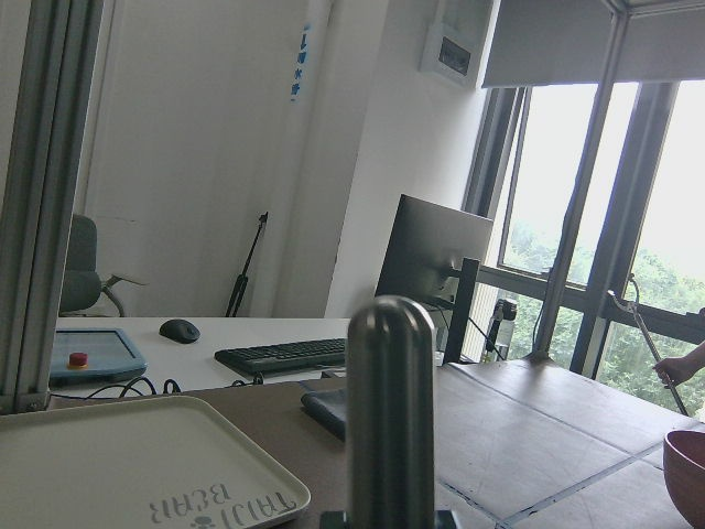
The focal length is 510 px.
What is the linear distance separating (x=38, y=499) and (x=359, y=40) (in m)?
2.44

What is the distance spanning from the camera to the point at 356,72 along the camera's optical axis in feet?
8.16

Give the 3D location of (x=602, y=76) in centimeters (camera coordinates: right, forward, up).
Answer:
(64.6, 132.6, 49.5)

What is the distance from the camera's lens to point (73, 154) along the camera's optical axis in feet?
1.80

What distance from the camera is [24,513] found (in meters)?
0.42

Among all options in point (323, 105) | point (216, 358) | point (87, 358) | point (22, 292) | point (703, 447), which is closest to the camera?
point (22, 292)

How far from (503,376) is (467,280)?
0.26 m

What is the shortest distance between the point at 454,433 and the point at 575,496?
18.5 centimetres

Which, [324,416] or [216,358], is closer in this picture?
[324,416]

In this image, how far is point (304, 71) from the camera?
2.63 meters

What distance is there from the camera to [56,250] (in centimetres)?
56.0

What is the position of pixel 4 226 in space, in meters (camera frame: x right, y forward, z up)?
(-0.359, 0.526, 0.042)

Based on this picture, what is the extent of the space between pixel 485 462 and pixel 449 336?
62.8 cm

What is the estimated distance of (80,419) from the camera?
58.4 centimetres

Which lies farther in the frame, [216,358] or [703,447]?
[216,358]

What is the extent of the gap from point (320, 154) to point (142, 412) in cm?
211.5

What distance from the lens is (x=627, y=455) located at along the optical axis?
32.37 inches

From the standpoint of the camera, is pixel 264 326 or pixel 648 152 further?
pixel 648 152

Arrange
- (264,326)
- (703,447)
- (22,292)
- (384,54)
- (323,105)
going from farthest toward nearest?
(323,105), (384,54), (264,326), (703,447), (22,292)

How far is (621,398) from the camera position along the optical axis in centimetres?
117.0

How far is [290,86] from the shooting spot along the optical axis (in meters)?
2.78

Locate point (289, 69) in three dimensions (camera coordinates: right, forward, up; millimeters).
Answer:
(-352, 2830, 1091)

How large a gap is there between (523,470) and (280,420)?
0.34 meters
